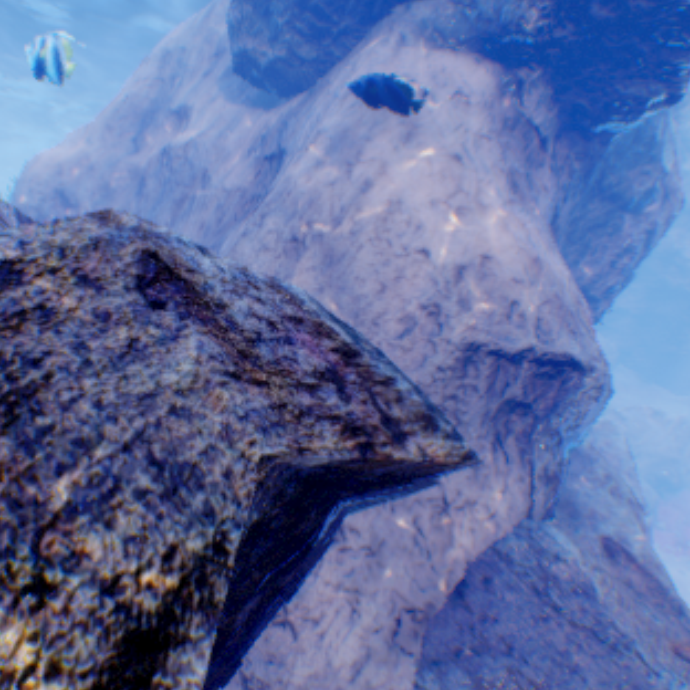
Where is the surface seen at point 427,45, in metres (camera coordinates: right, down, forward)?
(0.91, -3.48, 8.38)

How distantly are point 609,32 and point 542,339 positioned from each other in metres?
3.60

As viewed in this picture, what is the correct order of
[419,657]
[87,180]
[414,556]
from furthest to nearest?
[87,180] > [414,556] > [419,657]

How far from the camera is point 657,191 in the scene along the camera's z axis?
11.2m

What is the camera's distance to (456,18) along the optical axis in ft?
27.0

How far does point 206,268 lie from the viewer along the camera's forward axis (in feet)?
7.03

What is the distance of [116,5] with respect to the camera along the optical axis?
19.0 metres

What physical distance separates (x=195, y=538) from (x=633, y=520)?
23.5 feet

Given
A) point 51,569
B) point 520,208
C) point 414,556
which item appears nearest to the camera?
point 51,569

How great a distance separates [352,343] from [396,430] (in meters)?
0.40

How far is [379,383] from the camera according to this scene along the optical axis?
2584mm

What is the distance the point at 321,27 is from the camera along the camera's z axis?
9253 mm

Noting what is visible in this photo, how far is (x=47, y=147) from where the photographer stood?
41.6 meters

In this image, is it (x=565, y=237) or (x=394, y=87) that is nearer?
(x=394, y=87)

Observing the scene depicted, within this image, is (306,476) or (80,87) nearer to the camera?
(306,476)

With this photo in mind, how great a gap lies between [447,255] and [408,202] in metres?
0.68

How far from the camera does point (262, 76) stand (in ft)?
32.7

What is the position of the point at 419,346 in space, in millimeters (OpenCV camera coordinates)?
(624, 7, 6475)

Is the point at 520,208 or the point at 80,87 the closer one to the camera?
the point at 520,208

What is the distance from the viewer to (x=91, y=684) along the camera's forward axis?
1289mm

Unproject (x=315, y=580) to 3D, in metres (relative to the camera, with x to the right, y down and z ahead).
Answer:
(-0.27, 1.92, 5.81)

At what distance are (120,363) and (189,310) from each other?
289mm

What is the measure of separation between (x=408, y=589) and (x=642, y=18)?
6169 millimetres
